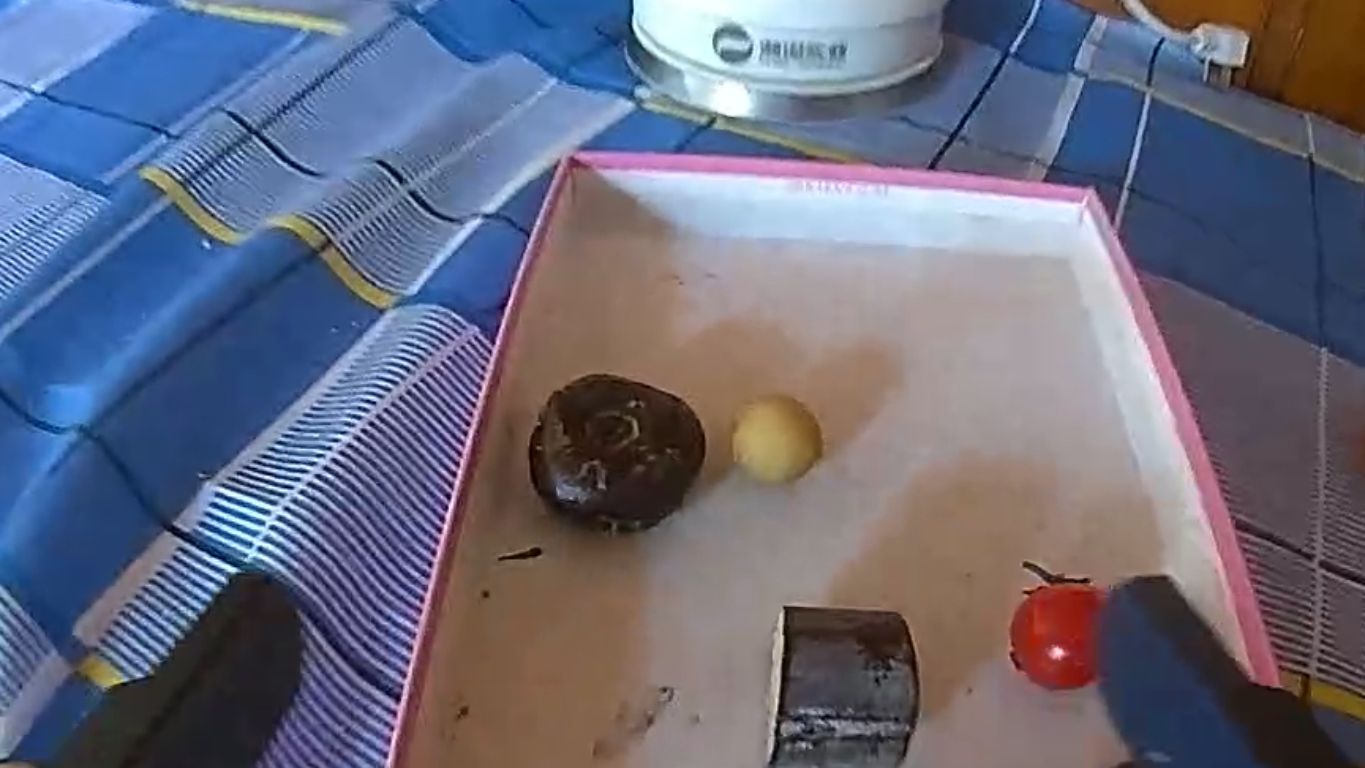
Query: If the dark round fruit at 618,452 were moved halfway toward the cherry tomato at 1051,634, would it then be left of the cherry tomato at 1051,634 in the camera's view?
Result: yes
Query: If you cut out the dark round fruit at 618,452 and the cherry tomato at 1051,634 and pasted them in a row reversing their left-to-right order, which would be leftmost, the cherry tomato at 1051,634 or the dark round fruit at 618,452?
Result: the cherry tomato
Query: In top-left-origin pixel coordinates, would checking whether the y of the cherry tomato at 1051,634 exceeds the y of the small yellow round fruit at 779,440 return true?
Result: yes
